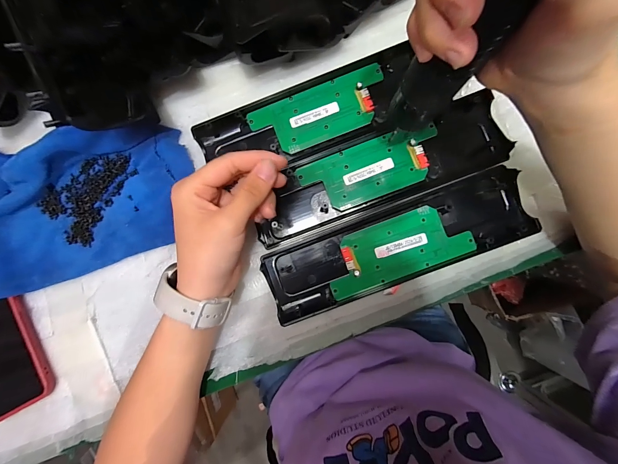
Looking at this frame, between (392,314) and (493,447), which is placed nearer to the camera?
(493,447)

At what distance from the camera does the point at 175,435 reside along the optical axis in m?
0.246

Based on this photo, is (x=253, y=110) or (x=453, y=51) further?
(x=253, y=110)

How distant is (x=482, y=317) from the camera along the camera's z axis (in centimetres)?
105.1

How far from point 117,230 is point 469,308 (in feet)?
3.818

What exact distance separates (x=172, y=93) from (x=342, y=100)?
0.178m

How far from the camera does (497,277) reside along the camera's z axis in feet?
0.913

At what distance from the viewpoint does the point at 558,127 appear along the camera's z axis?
16.3cm

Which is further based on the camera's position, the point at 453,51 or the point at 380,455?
the point at 380,455

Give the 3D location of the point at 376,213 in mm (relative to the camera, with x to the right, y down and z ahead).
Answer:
(66, -18, 279)

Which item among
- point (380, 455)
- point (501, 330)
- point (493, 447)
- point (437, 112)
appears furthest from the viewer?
point (501, 330)

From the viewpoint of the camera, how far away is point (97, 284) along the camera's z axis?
298 mm

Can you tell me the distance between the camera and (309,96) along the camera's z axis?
285mm

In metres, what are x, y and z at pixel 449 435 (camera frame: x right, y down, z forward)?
(0.107, 0.154, 0.218)

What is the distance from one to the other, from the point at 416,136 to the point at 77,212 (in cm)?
35.1

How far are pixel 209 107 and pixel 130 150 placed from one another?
0.092m

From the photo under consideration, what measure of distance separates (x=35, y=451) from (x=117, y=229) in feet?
0.783

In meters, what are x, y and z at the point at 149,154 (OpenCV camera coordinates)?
(-0.162, -0.079, 0.291)

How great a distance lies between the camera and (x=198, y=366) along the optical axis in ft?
0.802

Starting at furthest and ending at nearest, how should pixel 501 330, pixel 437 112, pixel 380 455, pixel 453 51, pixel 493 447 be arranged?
1. pixel 501 330
2. pixel 437 112
3. pixel 380 455
4. pixel 493 447
5. pixel 453 51

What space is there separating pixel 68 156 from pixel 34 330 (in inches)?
7.10

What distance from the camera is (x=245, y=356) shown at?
0.286 meters

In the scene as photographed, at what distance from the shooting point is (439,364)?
1.078 feet
